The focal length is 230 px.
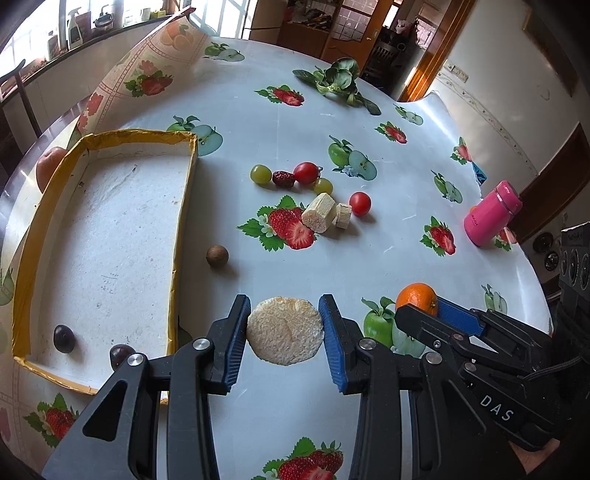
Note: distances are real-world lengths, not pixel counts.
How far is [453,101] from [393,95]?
33.03 inches

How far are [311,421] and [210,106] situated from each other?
16.92 inches

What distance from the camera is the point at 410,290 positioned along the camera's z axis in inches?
5.43

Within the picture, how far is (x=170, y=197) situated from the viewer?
23.6cm

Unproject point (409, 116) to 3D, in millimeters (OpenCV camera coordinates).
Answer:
(356, -356, 499)

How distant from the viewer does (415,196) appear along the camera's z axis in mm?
344

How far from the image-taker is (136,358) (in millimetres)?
62

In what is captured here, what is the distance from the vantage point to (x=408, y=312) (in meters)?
0.13

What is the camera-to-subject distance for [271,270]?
0.23 meters

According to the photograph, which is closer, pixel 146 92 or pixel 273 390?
pixel 273 390

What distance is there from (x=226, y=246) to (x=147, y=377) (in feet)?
0.58

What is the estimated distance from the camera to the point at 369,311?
0.22m

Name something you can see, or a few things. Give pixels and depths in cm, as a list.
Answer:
- pale slice [284,335]: 9.8 cm
- tray [110,240]: 19.4 cm

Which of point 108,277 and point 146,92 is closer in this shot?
point 108,277

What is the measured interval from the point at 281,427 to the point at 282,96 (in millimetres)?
469

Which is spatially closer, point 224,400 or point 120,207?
point 224,400

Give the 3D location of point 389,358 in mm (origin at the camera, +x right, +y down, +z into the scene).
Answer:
(37, 41, 67)

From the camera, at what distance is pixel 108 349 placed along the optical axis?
0.470ft
